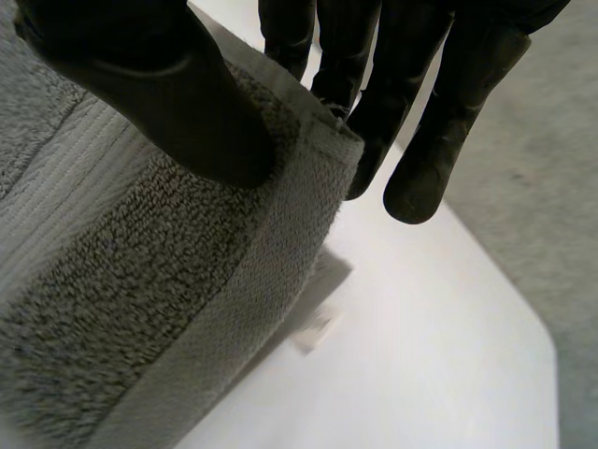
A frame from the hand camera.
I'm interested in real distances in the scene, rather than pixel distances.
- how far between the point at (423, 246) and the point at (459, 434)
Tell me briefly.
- Somewhere around 22.4 centimetres.
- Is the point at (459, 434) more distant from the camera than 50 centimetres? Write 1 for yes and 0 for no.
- 0
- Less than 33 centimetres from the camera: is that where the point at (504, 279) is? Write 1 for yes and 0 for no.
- 0
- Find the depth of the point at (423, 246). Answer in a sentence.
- I'd estimate 48.5 centimetres.
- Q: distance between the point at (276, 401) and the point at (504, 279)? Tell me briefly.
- Close to 47.9 centimetres.
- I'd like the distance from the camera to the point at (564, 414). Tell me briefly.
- Around 60.1 centimetres.
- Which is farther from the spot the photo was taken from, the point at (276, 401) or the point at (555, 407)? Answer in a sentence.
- That would be the point at (555, 407).
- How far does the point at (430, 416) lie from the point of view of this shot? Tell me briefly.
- Depth: 32.2 centimetres.
